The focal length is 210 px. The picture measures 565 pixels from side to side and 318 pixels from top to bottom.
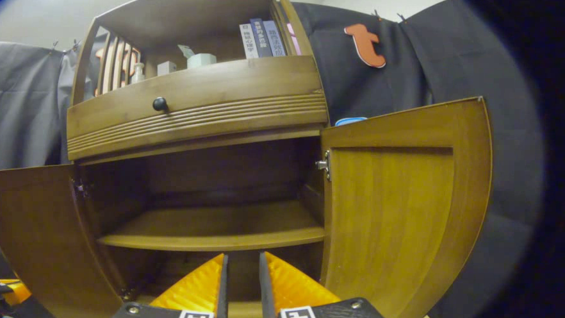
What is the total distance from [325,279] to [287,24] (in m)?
0.743

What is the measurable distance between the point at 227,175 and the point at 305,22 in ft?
2.854

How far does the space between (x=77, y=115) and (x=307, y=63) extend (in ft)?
1.688

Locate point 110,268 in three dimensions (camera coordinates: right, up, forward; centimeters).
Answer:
(-44.8, -34.1, 33.1)

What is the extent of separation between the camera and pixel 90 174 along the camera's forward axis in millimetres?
343

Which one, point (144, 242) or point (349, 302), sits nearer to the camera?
point (349, 302)

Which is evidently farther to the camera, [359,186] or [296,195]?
[296,195]

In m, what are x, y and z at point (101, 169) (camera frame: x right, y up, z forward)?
(-0.483, -0.025, 0.395)

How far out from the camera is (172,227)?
0.488 m

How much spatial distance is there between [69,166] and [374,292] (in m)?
0.637

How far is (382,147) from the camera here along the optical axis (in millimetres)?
216

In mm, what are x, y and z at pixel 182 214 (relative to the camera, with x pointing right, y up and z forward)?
(-323, -208, 596)

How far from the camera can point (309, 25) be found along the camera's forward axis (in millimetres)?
769

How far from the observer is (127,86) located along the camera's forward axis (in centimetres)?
29.8

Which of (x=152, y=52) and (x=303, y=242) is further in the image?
(x=152, y=52)

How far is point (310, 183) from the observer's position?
21.32 inches

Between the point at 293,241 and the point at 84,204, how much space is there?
0.513 meters

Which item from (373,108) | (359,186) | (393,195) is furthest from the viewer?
(373,108)

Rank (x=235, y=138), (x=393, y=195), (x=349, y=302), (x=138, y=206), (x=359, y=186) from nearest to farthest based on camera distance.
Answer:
1. (x=349, y=302)
2. (x=393, y=195)
3. (x=359, y=186)
4. (x=235, y=138)
5. (x=138, y=206)

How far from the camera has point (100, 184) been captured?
38.3 centimetres

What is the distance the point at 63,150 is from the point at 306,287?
88.9 centimetres

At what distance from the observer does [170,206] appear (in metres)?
0.672

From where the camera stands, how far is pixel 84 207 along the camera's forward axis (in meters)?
0.305
